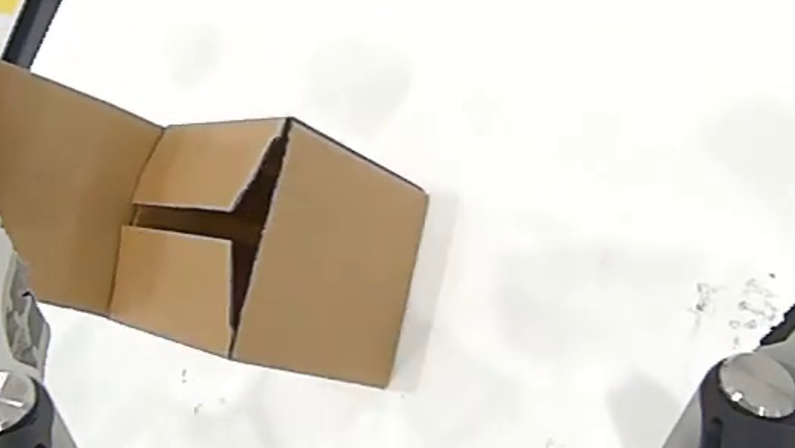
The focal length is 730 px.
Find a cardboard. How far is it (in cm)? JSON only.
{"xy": [264, 243], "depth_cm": 24.5}
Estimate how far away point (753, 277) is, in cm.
22.0
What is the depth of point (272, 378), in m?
0.335
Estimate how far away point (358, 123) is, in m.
0.355
